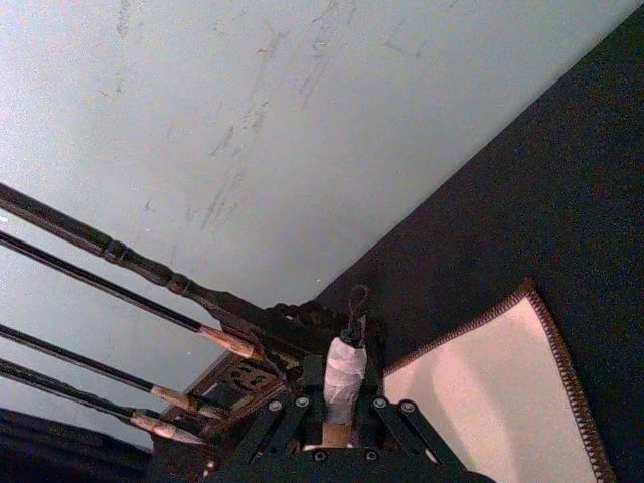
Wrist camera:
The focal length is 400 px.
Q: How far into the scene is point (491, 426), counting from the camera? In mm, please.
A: The depth is 199 mm.
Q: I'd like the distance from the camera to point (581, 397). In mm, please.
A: I'd estimate 166 mm.
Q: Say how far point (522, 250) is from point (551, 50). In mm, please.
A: Around 153 mm, point to point.
